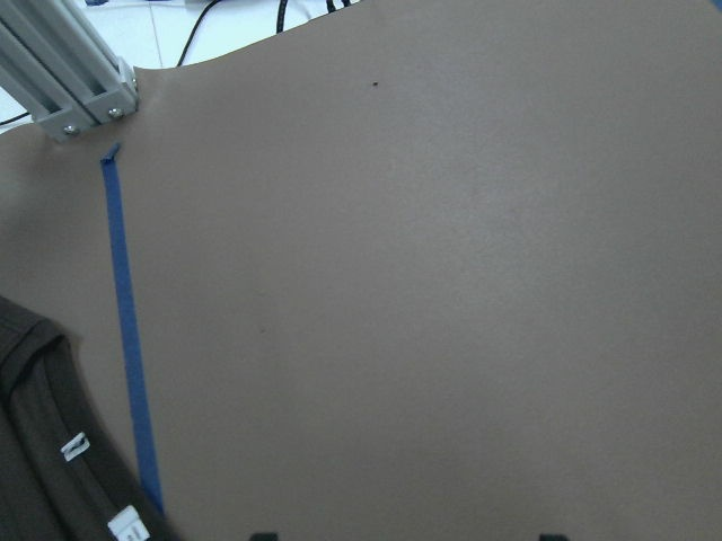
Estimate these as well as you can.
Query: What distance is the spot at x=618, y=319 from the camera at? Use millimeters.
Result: 252
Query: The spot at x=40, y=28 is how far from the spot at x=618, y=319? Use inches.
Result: 13.9
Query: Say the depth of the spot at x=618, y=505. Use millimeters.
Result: 220
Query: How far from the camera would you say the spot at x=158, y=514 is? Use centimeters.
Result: 24.9
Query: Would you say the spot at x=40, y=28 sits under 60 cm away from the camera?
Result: Yes.
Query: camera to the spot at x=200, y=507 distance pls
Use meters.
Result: 0.250
